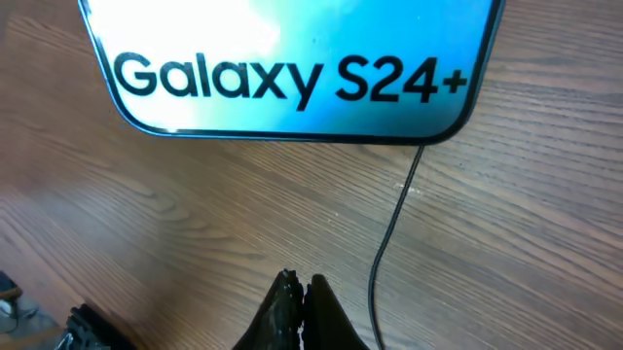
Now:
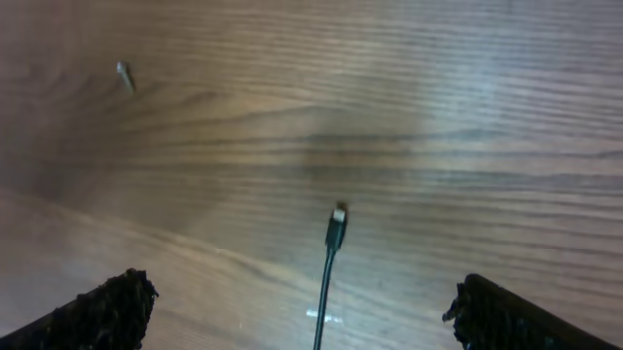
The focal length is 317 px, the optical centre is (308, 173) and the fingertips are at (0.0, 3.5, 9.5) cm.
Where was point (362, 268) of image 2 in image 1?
[449, 152]
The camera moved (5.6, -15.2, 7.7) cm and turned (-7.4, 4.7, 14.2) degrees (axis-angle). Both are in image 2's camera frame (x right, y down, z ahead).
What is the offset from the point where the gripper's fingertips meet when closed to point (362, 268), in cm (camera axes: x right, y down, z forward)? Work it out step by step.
Same point in image 1: (449, 152)
Lens distortion: small
With the camera's turn undone = (449, 152) rotated by (7.4, -4.7, -14.2) degrees = (408, 81)
Shift in y = 81 - 268 = -187 px
Pixels from centre = 81 - 173 = -92 px
Depth = (focal length * move down - pixels from centre * move ahead) / shift = (317 * (-15.2) - (-92) * 7.7) / (-187) = (-4818.4 - (-708.4)) / (-187) = -4110 / (-187) = 22.0 cm
Right of the camera = (x - centre x) * depth / focal length = (362 - 308) * 22.0 / 317 = 3.7 cm
Down from the camera = (y - centre y) * depth / focal length = (268 - 173) * 22.0 / 317 = 6.6 cm
Offset = (right, down, depth) - fingertips = (3.7, 6.6, 22.0) - (0.0, 3.5, 9.5) = (3.7, 3.1, 12.5) cm
Between the fingers? no
